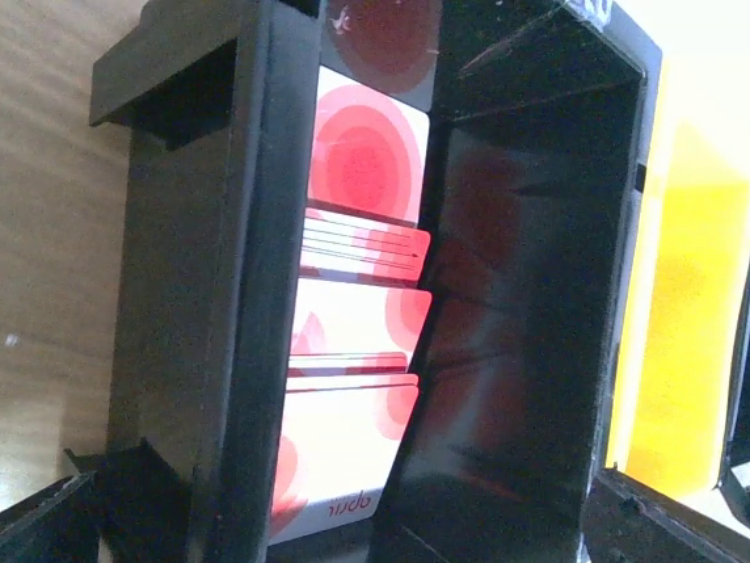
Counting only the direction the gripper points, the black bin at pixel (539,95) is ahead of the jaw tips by 7.9cm.
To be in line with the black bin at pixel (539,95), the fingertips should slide 5.4cm right.
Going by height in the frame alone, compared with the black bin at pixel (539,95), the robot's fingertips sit lower.
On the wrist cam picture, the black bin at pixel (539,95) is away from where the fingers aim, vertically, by 6.7cm up.
